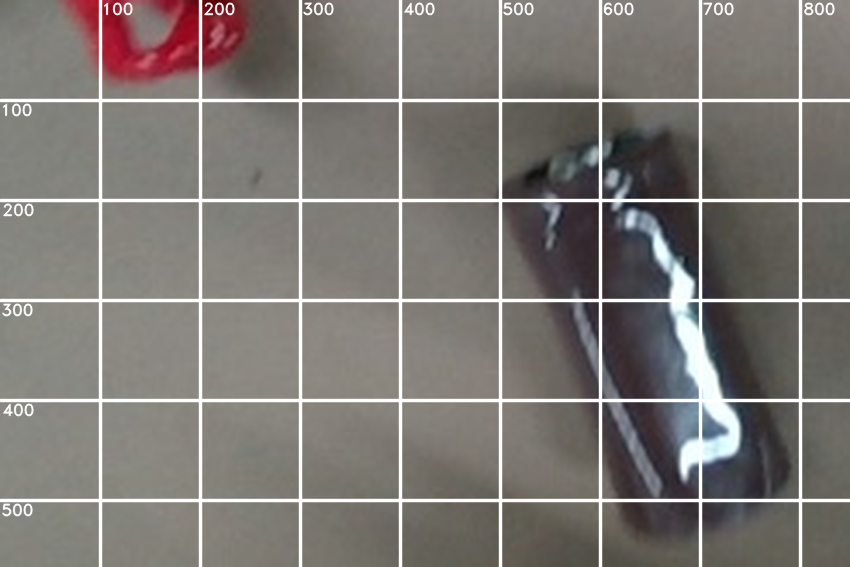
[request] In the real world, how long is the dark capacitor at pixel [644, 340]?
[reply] around 2.6 inches
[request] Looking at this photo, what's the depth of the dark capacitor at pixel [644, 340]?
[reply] around 8.4 inches
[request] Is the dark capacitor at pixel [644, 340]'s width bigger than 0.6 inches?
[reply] yes
